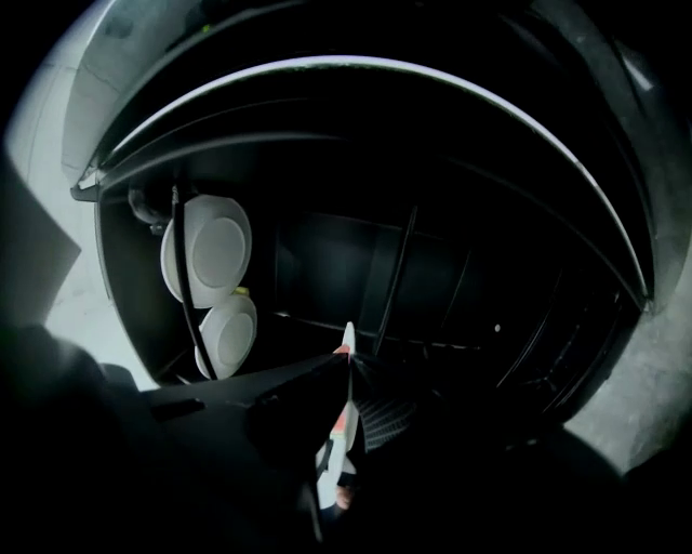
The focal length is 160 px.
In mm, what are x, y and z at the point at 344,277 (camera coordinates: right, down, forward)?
(-14, 9, 359)

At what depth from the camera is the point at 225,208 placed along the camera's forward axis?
16.2 centimetres

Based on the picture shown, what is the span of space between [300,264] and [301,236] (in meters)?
0.063

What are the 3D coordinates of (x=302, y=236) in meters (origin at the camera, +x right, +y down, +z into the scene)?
(-0.104, -0.079, 0.339)

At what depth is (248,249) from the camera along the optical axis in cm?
22.4

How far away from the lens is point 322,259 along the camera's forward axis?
352mm

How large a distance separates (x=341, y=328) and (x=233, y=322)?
0.820 ft

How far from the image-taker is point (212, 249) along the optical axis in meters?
0.158

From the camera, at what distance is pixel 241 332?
0.781ft

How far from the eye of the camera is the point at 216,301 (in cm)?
18.4

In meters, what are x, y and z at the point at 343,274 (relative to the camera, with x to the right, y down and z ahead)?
(-0.017, 0.002, 0.357)

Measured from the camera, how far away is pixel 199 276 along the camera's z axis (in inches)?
5.77

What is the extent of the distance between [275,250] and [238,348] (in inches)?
8.60

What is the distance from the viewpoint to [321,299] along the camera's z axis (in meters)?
0.382

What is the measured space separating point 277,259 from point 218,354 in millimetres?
231

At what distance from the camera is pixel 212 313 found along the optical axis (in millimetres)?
180
